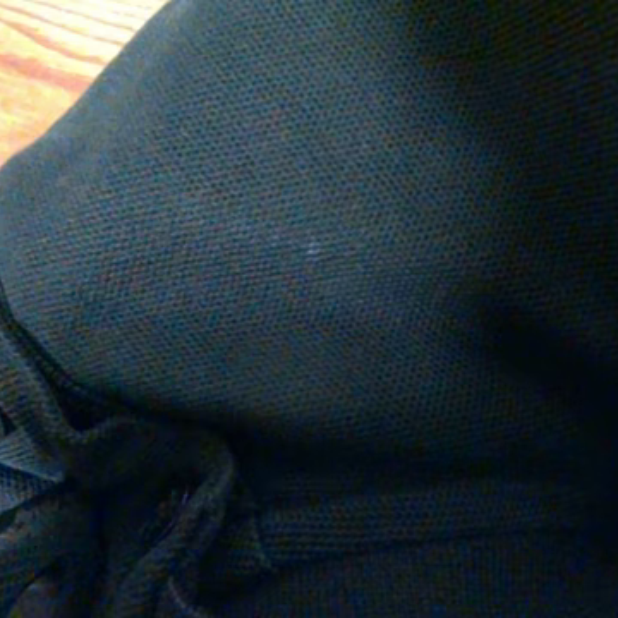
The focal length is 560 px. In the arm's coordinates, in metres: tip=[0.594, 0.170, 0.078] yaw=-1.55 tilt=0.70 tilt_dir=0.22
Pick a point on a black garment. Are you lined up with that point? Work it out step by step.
Black garment: at (454, 258)
Going straight down, the gripper lands at: (363, 506)
Offset right in the image ≈ 0.017 m
Offset up in the image ≈ 0.037 m
Image right, in the arm's axes = (cos(yaw), sin(yaw)) = (cos(-1.55), sin(-1.55)) = (0.021, -1.000)
Image up, in the arm's axes = (-sin(yaw), cos(yaw)) = (1.000, 0.021)
Move = offset right · image right + offset up · image up = 0.017 · (0.021, -1.000) + 0.037 · (1.000, 0.021) = (0.037, -0.016) m
Target = tip + move = (0.594, 0.170) + (0.037, -0.016) = (0.631, 0.154) m
Distance to move = √(0.037² + (-0.016)²) = 0.040 m
Lined up (within 0.02 m)? 0.040 ≥ 0.02, so no
